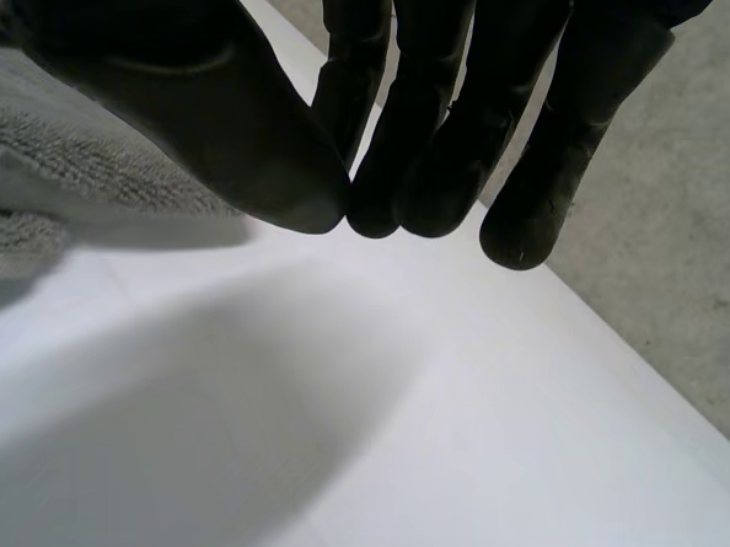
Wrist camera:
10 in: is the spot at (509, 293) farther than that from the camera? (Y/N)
Y
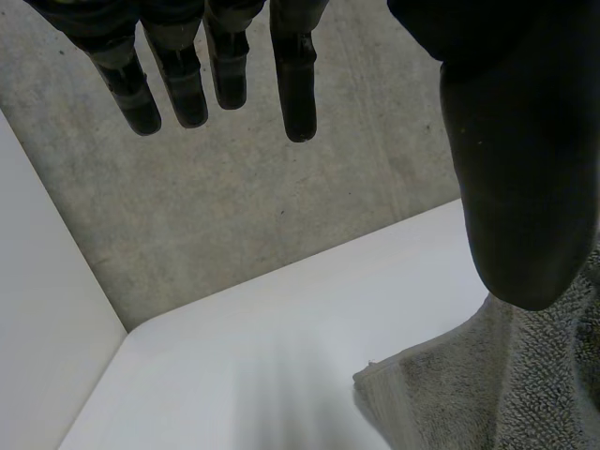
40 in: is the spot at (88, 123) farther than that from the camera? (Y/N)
N
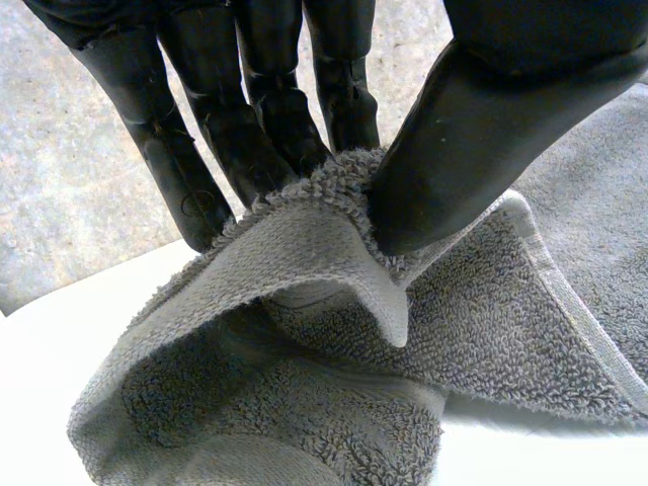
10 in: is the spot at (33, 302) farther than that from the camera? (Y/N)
Y
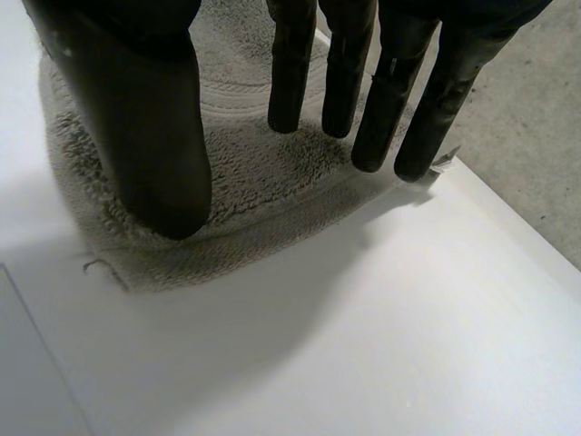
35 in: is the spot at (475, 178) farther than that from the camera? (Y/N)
N
